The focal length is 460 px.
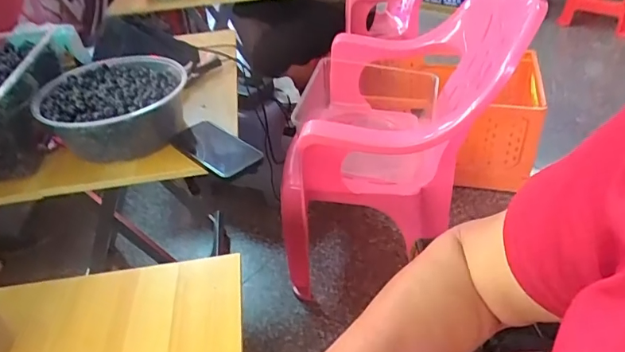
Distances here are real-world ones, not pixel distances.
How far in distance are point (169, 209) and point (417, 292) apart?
123.2cm

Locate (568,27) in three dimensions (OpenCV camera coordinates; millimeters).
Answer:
(1148, -666, 2062)

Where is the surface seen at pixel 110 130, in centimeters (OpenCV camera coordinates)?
(-30.3, -6.8, 68.8)

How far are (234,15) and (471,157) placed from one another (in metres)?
1.149

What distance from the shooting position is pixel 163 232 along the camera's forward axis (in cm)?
140.1

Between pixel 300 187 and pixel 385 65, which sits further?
pixel 385 65

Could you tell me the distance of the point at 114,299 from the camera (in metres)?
0.522

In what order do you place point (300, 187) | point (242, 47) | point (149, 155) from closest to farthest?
point (149, 155), point (300, 187), point (242, 47)

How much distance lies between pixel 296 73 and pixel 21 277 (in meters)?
1.047

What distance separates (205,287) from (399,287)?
0.872 ft

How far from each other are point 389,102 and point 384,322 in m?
1.007

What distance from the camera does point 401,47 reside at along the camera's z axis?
3.781 feet

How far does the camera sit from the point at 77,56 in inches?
41.86

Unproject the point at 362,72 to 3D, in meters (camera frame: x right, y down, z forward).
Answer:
(0.130, -0.270, 1.204)

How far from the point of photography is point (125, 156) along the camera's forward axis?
0.733 metres

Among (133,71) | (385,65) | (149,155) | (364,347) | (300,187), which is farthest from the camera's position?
(385,65)

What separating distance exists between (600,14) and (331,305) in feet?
6.208

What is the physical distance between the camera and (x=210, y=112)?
903 mm

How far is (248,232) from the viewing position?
52.07 inches

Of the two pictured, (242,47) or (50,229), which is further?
(242,47)

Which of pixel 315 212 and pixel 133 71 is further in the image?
pixel 315 212

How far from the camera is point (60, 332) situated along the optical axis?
0.489 meters

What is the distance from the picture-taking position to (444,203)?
3.280ft
